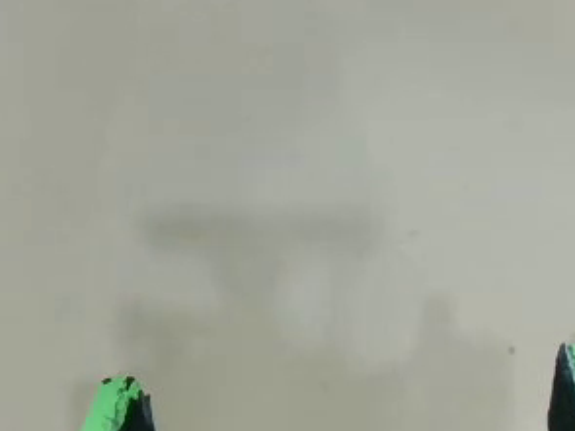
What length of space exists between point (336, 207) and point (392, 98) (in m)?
0.047

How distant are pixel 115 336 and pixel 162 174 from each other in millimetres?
61

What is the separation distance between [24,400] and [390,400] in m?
0.135

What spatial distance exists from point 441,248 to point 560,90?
0.083 metres

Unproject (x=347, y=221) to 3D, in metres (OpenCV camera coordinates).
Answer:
(0.022, 0.002, 0.255)

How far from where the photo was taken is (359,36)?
10.32 inches

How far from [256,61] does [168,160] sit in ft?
0.162

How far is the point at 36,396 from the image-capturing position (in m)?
0.239

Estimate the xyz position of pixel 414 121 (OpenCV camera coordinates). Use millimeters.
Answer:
(48, -35, 261)

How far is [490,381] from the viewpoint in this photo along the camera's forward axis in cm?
25.5

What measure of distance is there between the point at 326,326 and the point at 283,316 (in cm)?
1.6

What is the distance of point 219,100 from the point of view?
10.04 inches

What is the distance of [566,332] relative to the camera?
260 millimetres

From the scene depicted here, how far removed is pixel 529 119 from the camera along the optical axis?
0.871 feet

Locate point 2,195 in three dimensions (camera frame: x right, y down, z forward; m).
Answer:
(-0.105, -0.007, 0.245)

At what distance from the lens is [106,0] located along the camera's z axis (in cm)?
25.5

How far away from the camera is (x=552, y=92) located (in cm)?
26.8

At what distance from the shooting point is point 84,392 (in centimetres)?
24.1
